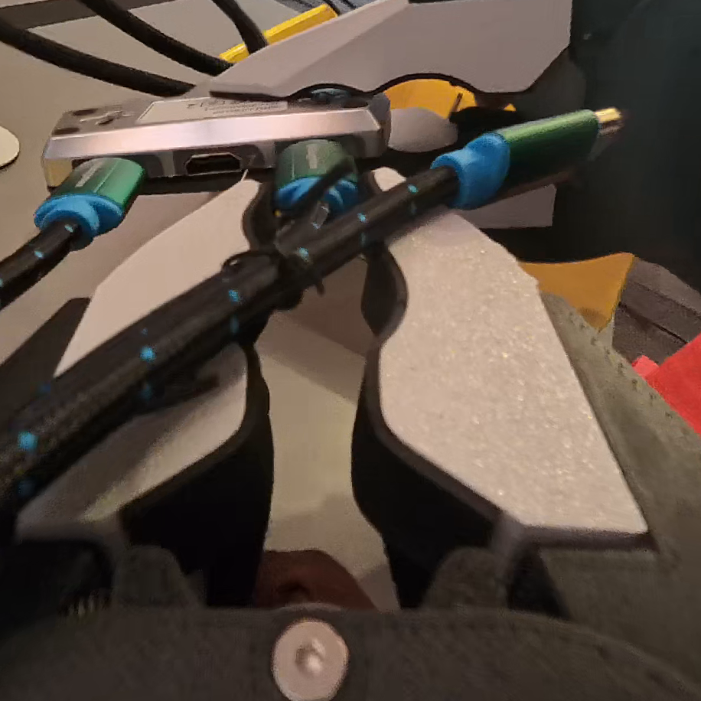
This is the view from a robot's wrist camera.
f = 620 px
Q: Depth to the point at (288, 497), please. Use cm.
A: 30.0 centimetres
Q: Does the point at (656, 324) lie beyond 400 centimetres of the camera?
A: No
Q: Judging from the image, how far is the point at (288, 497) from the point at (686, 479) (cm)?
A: 24.1 centimetres
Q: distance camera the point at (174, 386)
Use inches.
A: 3.0 inches
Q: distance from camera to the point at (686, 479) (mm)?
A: 73 millimetres
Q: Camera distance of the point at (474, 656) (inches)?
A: 2.2 inches
